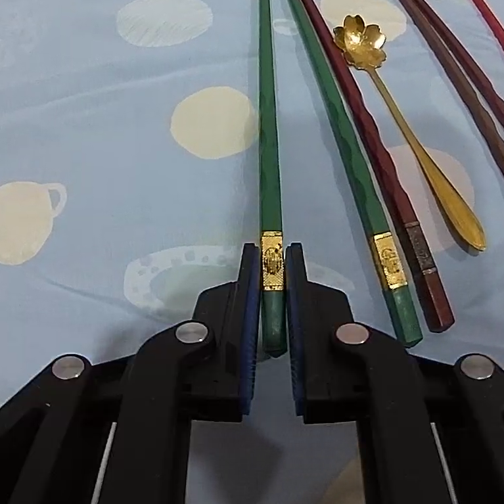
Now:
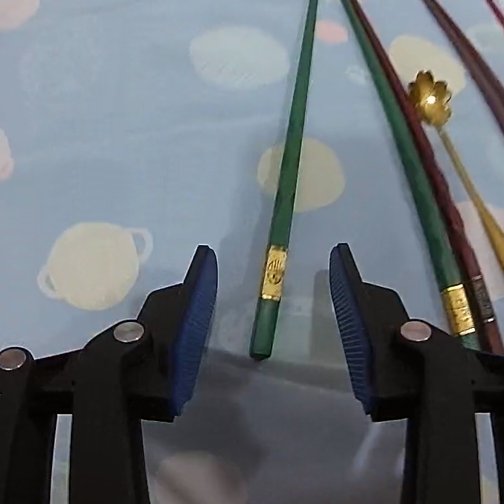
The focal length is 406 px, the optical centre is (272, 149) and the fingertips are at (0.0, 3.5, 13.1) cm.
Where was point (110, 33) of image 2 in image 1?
[47, 10]
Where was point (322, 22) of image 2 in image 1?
out of view
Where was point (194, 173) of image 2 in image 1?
[110, 129]
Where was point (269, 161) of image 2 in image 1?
[183, 112]
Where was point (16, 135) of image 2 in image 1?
out of view
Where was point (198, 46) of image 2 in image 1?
[127, 13]
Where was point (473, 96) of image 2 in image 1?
[415, 41]
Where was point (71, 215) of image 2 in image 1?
out of view
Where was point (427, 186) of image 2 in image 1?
[352, 129]
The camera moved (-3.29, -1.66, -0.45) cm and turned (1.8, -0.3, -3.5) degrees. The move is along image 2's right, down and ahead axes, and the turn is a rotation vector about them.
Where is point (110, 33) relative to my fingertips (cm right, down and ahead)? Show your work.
Match in image 1: (47, 10)
Lens distortion: too large to triangulate
Depth by eye ≈ 19.8 cm
Right of the camera ≈ -8.6 cm
Down from the camera ≈ -6.2 cm
Offset = (right, down, depth) - fingertips = (-8.6, -6.2, 19.8) - (0.0, 3.5, 13.1) = (-8.6, -9.7, 6.7) cm
Is that point where the fingertips would close? no
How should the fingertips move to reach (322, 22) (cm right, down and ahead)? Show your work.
Match in image 1: out of view, so can't triangulate
Depth by eye ≈ 22.1 cm
Right of the camera ≈ 2.8 cm
Down from the camera ≈ -7.2 cm
Offset = (right, down, depth) - fingertips = (2.8, -7.2, 22.1) - (0.0, 3.5, 13.1) = (2.8, -10.7, 9.0) cm
Is that point where the fingertips would close? no
